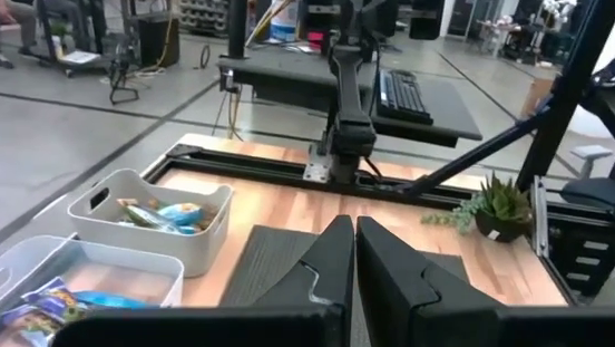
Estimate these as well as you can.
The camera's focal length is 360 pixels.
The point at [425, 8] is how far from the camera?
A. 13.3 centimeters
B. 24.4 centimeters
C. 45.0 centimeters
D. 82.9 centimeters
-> C
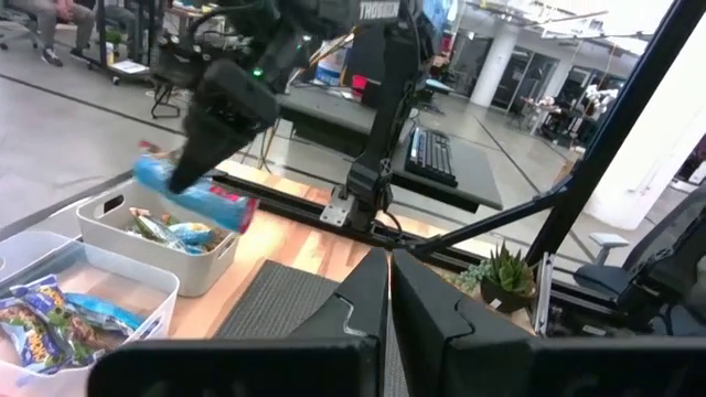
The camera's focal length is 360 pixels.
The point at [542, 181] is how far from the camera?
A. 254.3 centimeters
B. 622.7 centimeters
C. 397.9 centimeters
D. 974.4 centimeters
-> C
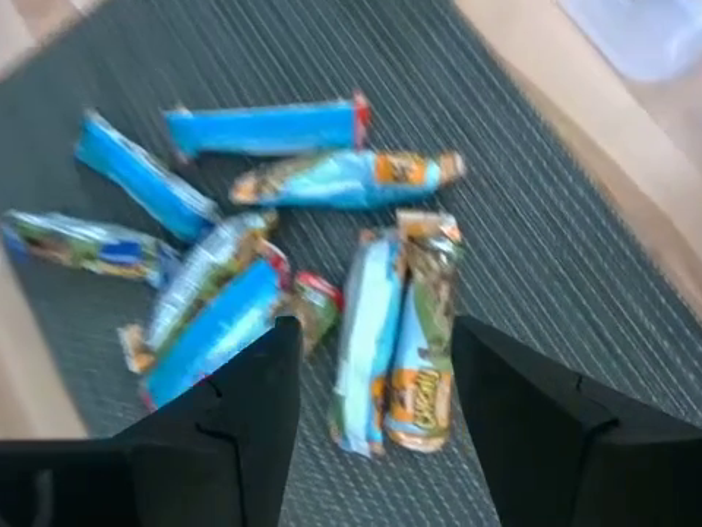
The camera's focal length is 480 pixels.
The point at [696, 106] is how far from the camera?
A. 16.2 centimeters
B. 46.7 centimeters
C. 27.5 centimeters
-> C
